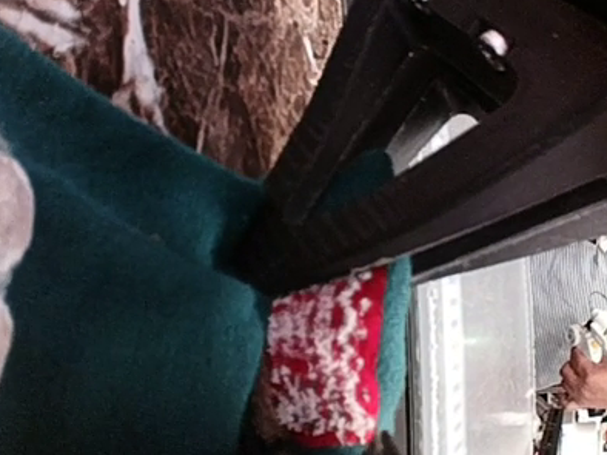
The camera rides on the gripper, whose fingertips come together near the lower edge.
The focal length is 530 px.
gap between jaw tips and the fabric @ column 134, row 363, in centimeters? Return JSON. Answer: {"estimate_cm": 4.4}
